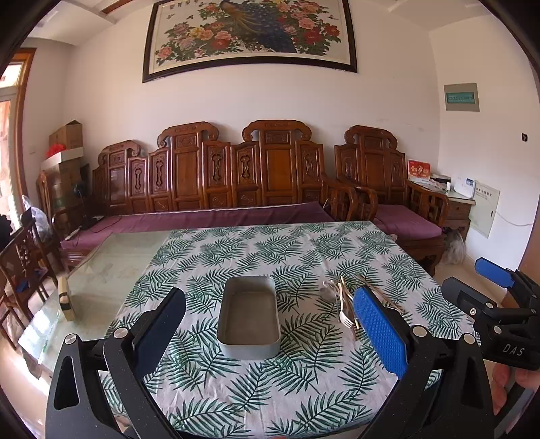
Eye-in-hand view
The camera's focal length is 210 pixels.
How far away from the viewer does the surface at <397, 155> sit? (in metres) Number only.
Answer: 1.50
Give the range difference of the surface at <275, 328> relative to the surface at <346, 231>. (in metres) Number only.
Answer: -0.44
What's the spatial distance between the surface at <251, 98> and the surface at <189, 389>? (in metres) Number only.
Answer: 1.70
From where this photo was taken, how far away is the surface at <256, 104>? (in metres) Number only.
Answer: 1.38
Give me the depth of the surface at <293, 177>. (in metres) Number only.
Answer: 1.52
